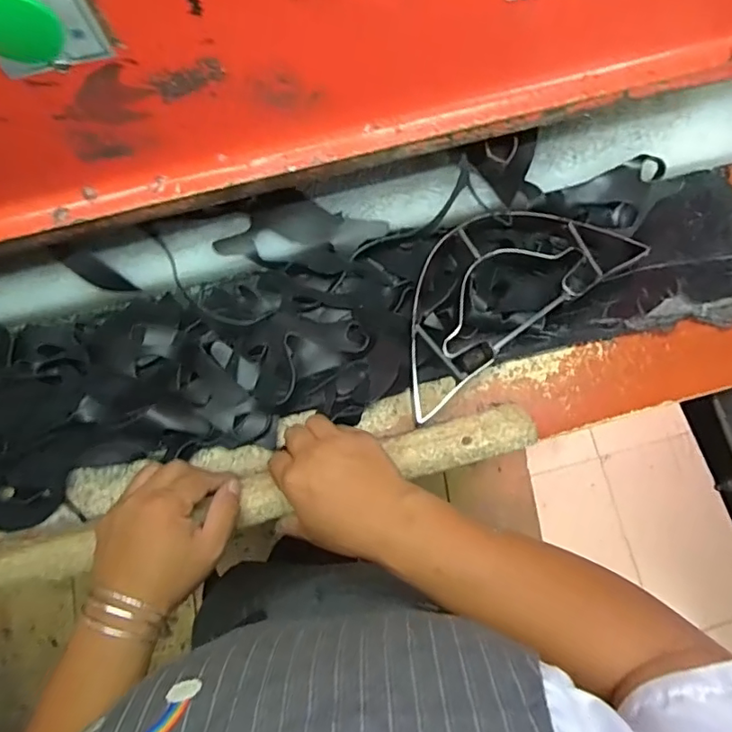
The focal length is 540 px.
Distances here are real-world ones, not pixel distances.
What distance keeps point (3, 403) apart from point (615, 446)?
1459 millimetres

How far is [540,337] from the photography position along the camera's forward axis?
0.499 m

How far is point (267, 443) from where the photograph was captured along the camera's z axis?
0.473 meters

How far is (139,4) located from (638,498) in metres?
1.612

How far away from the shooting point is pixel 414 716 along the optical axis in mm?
223

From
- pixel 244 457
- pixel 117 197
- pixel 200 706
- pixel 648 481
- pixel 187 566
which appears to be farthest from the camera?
pixel 648 481

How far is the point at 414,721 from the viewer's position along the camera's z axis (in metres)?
0.221

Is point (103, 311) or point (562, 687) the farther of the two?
point (103, 311)

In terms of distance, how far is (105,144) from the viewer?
1.261ft

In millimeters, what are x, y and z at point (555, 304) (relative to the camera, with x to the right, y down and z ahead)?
(169, -55, 485)

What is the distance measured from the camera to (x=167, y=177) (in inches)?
17.10

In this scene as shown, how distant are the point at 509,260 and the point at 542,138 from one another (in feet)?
0.403

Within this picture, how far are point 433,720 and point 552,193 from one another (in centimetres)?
45.3

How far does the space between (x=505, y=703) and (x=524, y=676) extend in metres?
0.021

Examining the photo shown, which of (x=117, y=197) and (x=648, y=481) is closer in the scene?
(x=117, y=197)

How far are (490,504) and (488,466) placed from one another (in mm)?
93

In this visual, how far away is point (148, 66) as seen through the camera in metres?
0.330

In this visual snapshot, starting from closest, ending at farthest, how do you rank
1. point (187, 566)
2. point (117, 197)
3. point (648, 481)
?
1. point (187, 566)
2. point (117, 197)
3. point (648, 481)

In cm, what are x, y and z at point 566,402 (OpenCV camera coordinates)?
(18.3, 3.3, 49.6)

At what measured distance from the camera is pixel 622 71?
463 millimetres

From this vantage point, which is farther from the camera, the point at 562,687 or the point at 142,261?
the point at 142,261

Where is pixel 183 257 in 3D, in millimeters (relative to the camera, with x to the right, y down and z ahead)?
(-164, -97, 489)

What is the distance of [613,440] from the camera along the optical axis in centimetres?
150.3
